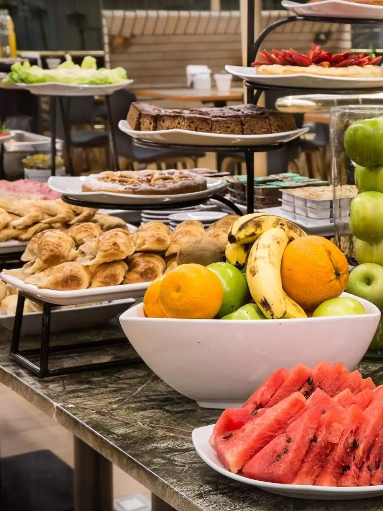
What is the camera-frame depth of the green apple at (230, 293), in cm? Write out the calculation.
Opposite edges: (216, 262), (226, 315)
Real size across the line of sight ≈ 6.2 cm
Apparent size = sqrt((226 - 216)^2 + (315 - 262)^2) = 54 px
Focal length ≈ 1780 px
Depth = focal length * real size / apparent size = 1780 * 6.2 / 54 = 204.4 cm
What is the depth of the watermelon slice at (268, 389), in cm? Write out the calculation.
Opposite edges: (285, 369), (250, 410)
Real size across the line of sight ≈ 5.7 cm
Apparent size = sqrt((285 - 250)^2 + (410 - 369)^2) = 54 px
Depth = focal length * real size / apparent size = 1780 * 5.7 / 54 = 187.9 cm
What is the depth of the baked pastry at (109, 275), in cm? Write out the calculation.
Opposite edges: (92, 275), (127, 271)
Real size across the line of sight ≈ 4.4 cm
Apparent size = sqrt((127 - 92)^2 + (275 - 271)^2) = 35 px
Depth = focal length * real size / apparent size = 1780 * 4.4 / 35 = 223.8 cm
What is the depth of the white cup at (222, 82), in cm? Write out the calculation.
Opposite edges: (222, 70), (222, 92)
Real size across the line of sight ≈ 11.0 cm
Apparent size = 92 - 70 = 22 px
Depth = focal length * real size / apparent size = 1780 * 11.0 / 22 = 890.0 cm
